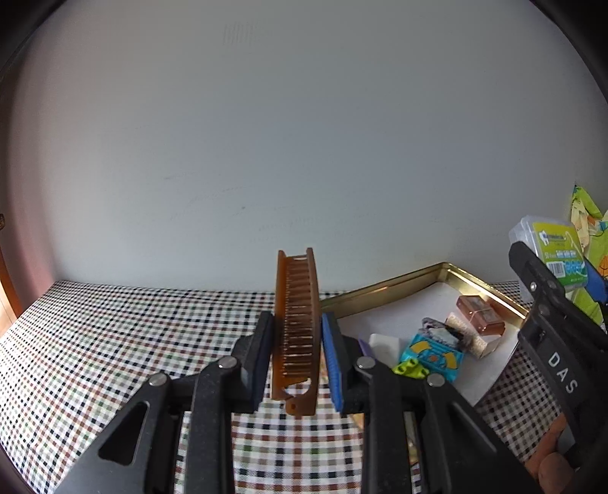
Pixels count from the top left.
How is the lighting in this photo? Fairly dim, with darker corners.
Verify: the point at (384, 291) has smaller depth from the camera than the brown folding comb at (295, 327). No
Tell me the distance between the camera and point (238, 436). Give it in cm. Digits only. 17.3
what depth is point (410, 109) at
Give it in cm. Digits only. 26.1
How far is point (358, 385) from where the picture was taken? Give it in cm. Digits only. 7.6
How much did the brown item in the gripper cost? Can't tell from the photo.
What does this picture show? A black gripper holds a brown comb-like object above a checkered cloth, with a gold-rimmed tray of small items to the right and a plain pale wall behind.
